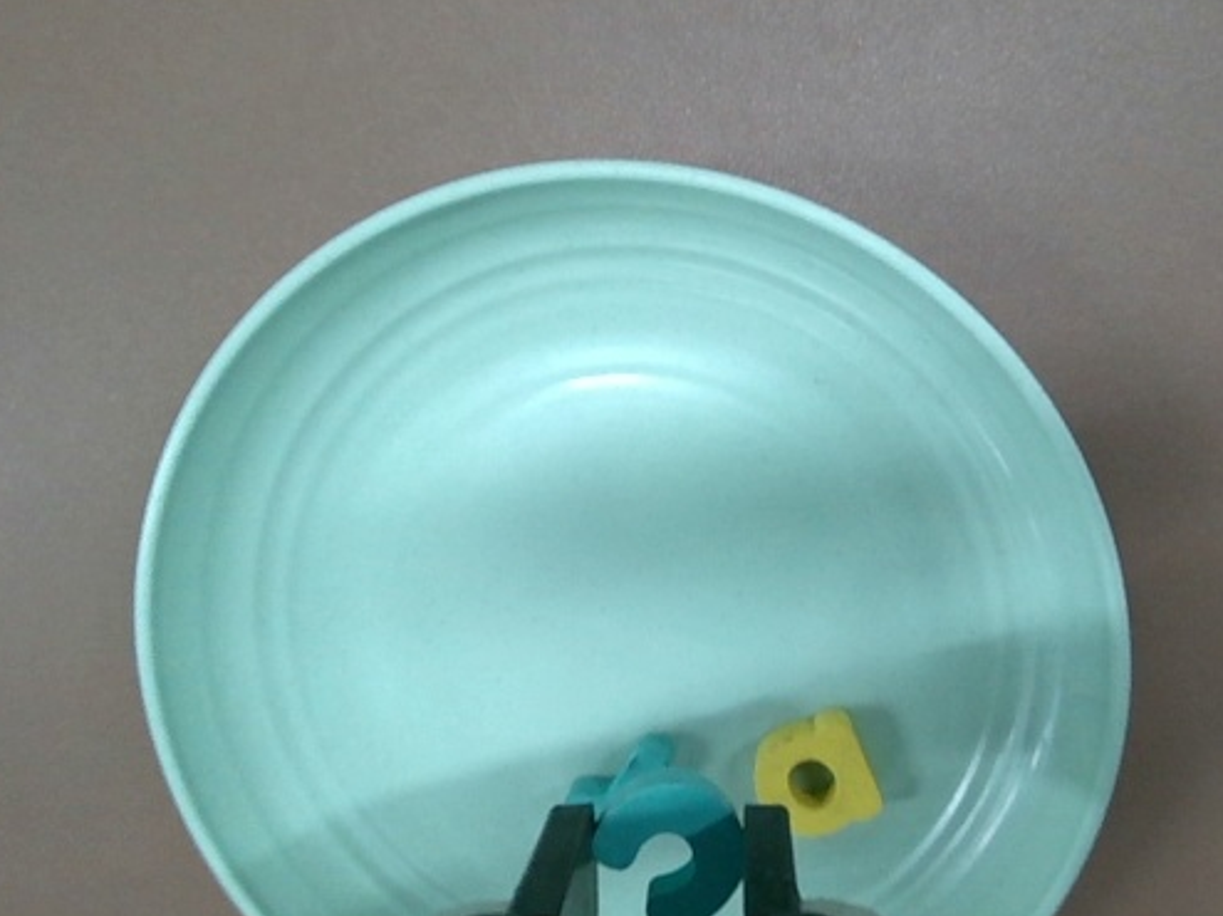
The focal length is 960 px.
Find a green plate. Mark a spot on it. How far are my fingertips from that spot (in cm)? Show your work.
Where the fingertips would meet: at (665, 861), depth ≈ 16.4 cm
Green plate: at (595, 456), depth ≈ 20.1 cm
Forward = object depth − fingertip depth = 20.1 − 16.4 = 3.7 cm
Right of the fingertips ≈ -1.7 cm
Down from the fingertips ≈ -7.1 cm
Distance = √(forward² + right² + down²) = √(3.7² + (-1.7)² + (-7.1)²) = 8.2 cm
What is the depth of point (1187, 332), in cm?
19.3
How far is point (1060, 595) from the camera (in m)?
0.187
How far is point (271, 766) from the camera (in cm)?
20.9
